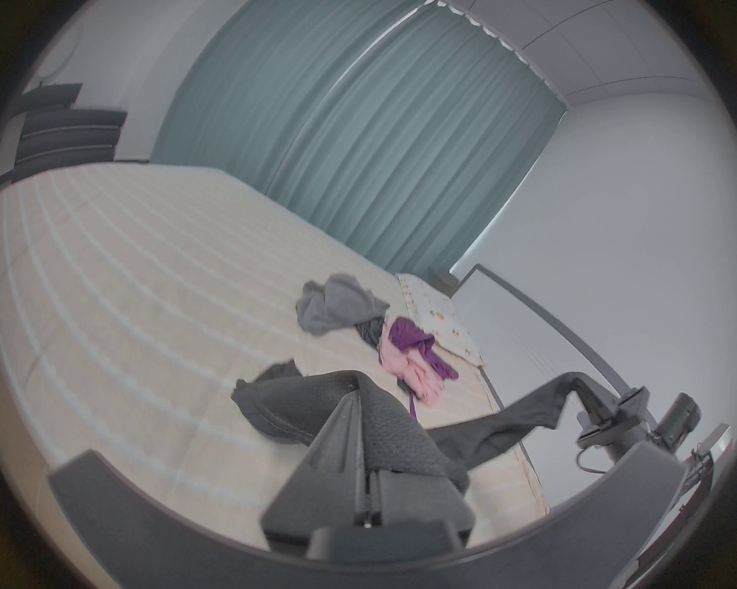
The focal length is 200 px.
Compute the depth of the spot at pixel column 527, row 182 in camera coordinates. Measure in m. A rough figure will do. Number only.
1.3

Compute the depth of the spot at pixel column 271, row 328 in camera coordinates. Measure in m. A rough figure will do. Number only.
0.4

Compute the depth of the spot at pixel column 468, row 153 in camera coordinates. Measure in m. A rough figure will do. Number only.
1.3

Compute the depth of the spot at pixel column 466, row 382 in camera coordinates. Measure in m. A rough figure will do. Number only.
0.7

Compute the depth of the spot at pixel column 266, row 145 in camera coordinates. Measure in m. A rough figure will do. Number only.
1.3

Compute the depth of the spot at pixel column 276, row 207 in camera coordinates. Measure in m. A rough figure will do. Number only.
1.1

